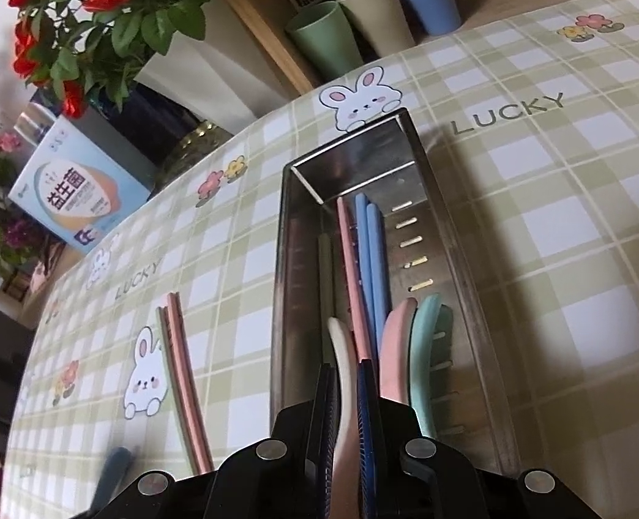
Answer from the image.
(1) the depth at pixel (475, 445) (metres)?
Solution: 0.134 m
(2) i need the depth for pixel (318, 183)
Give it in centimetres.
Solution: 27.3 cm
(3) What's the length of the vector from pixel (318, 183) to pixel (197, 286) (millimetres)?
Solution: 139 mm
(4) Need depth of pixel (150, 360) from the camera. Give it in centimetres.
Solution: 30.2 cm
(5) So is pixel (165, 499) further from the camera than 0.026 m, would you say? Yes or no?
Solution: yes
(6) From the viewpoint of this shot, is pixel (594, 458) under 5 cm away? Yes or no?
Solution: no
